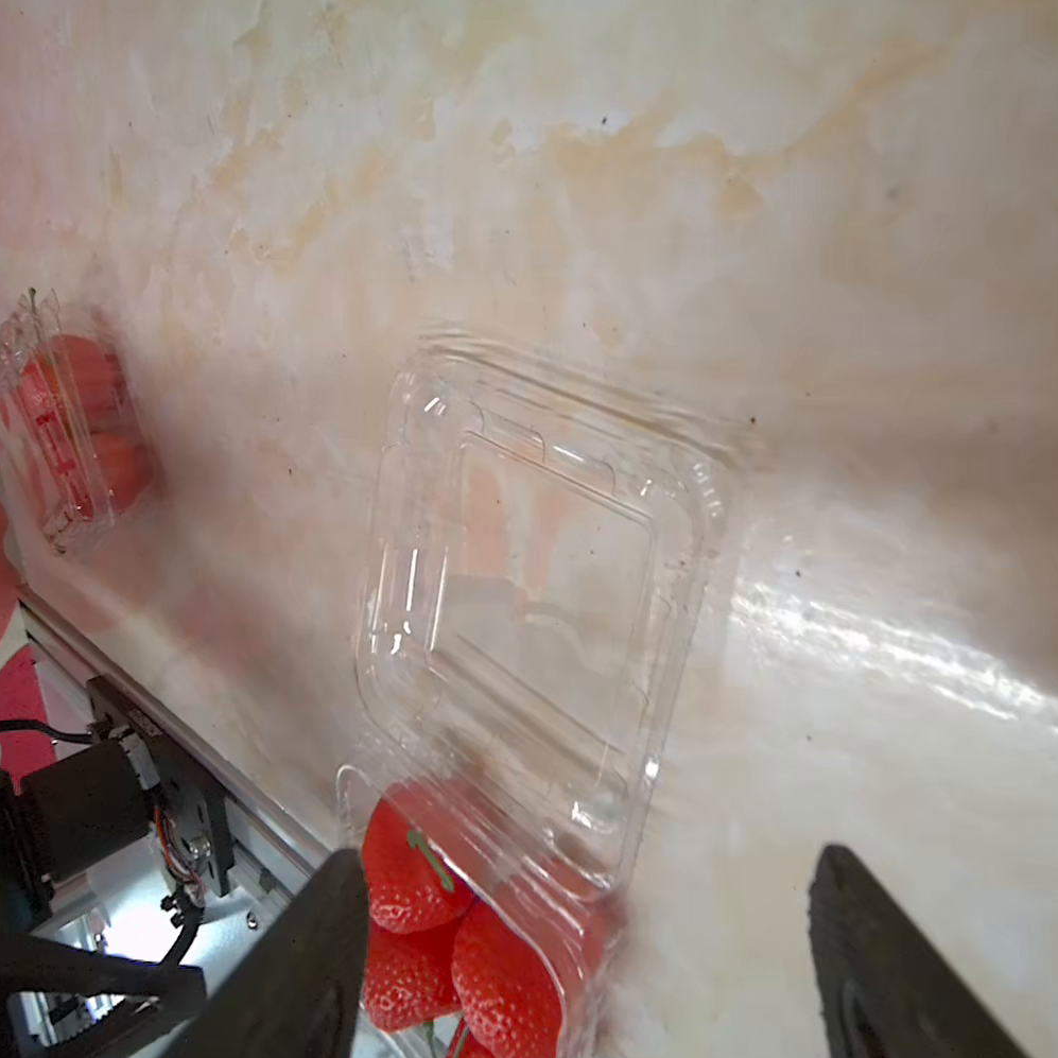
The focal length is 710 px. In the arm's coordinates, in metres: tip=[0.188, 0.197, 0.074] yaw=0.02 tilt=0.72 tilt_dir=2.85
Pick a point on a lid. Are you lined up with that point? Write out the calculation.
Lid: pixel (527, 597)
Where the gripper would land if it went straight down: (791, 695)
Offset right in the picture ≈ -0.073 m
Offset up in the picture ≈ 0.000 m
Picture right, in the arm's axes = (cos(yaw), sin(yaw)) = (cos(0.02), sin(0.02)) = (1.000, 0.020)
Picture up, in the arm's axes = (-sin(yaw), cos(yaw)) = (-0.020, 1.000)
Move = offset right · picture right + offset up · picture up = -0.073 · (1.000, 0.020) + 0.000 · (-0.020, 1.000) = (-0.073, -0.001) m
Target = tip + move = (0.188, 0.197) + (-0.073, -0.001) = (0.115, 0.196) m
Distance to move = √((-0.073)² + (-0.001)²) = 0.073 m
Lined up (within 0.02 m)? 0.073 ≥ 0.02, so no
